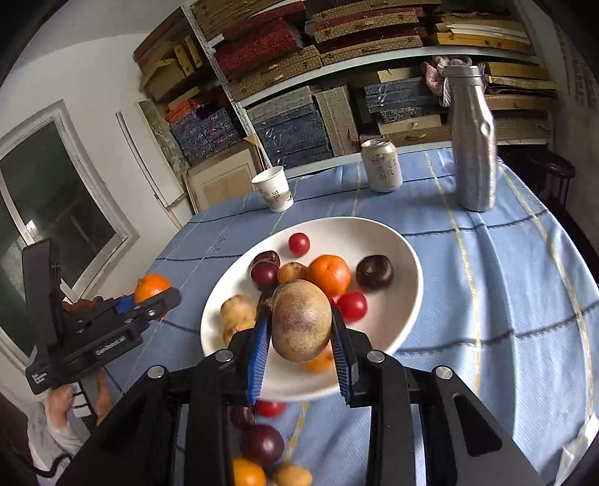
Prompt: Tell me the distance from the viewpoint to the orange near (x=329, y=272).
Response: 9.1 inches

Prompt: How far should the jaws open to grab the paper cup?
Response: 2.3 inches

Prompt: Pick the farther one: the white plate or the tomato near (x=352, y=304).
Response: the white plate

